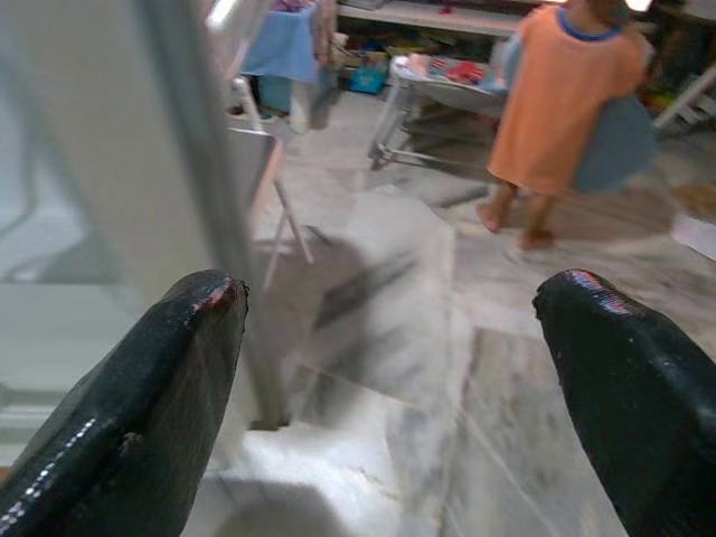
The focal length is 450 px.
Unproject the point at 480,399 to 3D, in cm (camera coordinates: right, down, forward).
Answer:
(25.6, 28.8, 93.9)

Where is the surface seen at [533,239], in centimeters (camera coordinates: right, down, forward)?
(49.2, -6.0, 126.4)

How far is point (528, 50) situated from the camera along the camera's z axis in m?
0.976

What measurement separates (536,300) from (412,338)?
0.948m

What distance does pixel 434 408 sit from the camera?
919 mm

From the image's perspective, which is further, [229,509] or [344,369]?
[344,369]

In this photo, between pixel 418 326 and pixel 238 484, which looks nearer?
pixel 238 484

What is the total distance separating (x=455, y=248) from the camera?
1258 millimetres

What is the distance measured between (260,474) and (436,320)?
0.512 m

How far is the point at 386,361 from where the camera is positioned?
0.990m

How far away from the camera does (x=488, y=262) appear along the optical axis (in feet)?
4.032

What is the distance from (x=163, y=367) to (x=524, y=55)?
1.122m

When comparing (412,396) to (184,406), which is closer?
(184,406)

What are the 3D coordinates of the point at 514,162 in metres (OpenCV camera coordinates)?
(0.392, -0.246, 1.130)

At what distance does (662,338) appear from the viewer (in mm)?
67

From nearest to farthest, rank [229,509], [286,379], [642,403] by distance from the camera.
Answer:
[642,403] → [229,509] → [286,379]

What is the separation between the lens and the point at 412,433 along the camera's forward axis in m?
0.883

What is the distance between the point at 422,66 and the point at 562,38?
69.2 cm

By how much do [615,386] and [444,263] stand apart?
1.161m

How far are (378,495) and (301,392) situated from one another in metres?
0.246

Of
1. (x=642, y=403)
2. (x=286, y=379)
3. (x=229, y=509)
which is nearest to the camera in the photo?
(x=642, y=403)

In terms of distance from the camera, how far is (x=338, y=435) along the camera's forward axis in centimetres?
87.2

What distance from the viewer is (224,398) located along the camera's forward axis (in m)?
0.087
